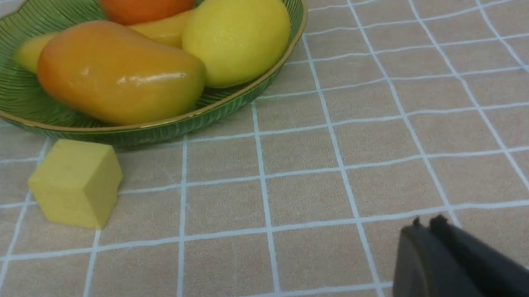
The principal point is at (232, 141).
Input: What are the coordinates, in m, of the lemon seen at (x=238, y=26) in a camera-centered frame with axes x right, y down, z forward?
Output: (0.003, -0.074, 0.325)
